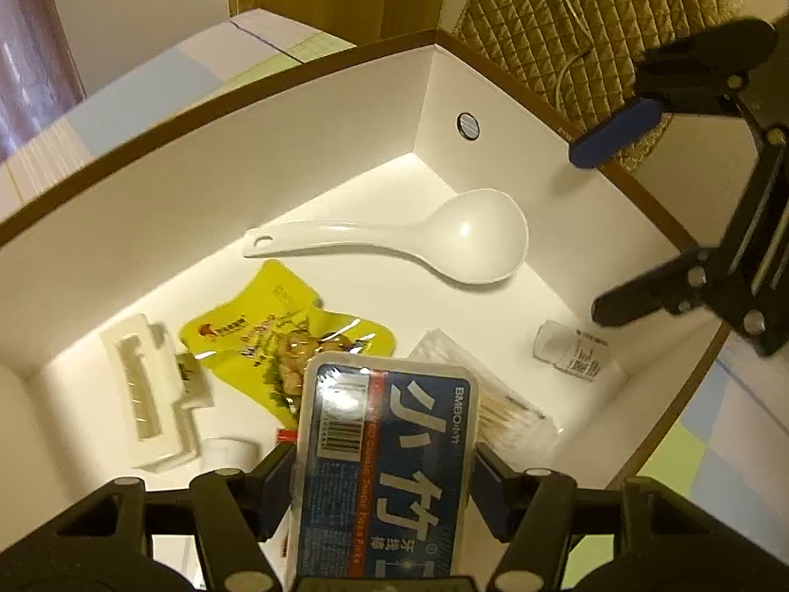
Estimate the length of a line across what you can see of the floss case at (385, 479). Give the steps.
Physical size ≈ 5.2 cm
Opposite edges: (295, 469), (467, 489)
Size in the image = √((467 - 295)² + (489 - 469)²) = 173 px
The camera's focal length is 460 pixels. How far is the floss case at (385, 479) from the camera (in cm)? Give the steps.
Depth = focal length · physical size / size in the image = 460 · 5.2 / 173 = 13.8 cm
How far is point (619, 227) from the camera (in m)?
0.231
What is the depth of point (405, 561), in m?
0.125
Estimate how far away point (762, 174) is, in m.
0.109
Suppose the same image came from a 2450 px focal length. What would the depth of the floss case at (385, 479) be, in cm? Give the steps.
Depth = focal length · physical size / size in the image = 2450 · 5.2 / 173 = 73.6 cm
